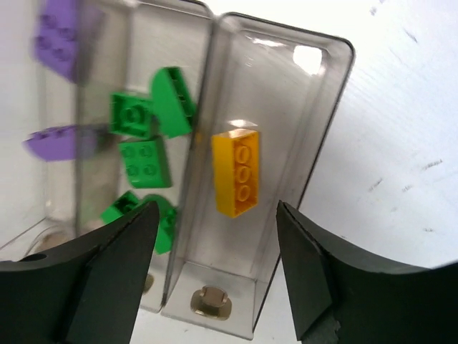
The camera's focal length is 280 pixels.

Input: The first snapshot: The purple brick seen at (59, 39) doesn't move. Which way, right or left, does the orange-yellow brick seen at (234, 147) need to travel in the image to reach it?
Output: Left.
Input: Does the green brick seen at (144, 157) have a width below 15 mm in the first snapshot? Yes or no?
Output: No.
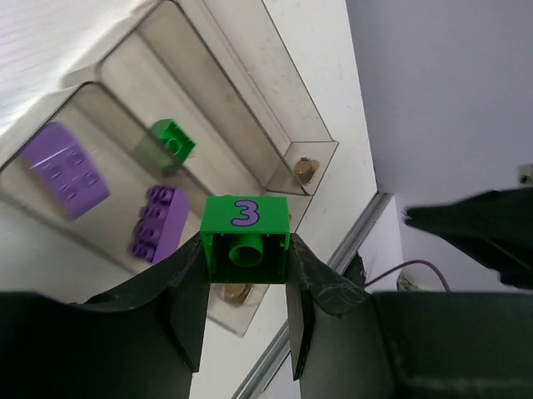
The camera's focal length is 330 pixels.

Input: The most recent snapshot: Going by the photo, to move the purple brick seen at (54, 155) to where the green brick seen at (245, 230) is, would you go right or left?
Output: Right.
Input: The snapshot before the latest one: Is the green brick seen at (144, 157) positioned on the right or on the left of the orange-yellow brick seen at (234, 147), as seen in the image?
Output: Left.
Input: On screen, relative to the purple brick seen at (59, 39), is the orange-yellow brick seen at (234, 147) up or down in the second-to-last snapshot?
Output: Down.
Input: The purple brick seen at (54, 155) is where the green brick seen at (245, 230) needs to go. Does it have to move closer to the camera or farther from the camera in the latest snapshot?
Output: Farther.
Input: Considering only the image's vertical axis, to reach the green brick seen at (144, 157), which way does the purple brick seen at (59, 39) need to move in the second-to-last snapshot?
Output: Down.
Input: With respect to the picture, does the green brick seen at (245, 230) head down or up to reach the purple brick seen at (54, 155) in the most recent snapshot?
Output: Up.
